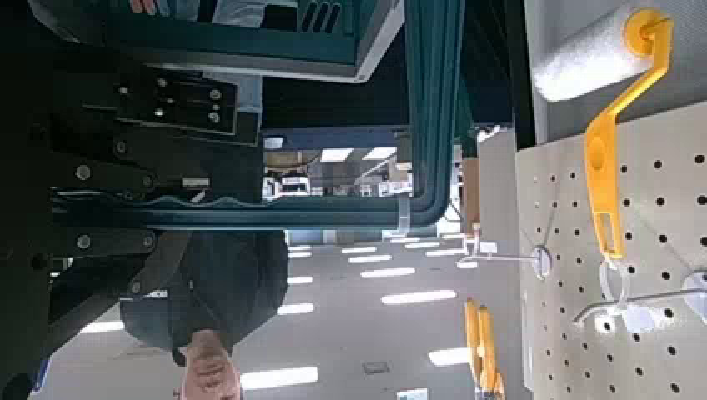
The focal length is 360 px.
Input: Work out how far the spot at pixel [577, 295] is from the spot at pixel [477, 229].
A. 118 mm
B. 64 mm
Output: A
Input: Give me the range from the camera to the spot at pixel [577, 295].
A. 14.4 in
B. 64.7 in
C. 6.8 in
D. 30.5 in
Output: A
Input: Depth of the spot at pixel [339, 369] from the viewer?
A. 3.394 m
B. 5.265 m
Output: A
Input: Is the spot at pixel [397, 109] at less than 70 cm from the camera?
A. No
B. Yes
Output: A
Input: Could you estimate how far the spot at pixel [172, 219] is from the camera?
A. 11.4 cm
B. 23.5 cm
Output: A
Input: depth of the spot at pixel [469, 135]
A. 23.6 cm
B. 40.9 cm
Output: B
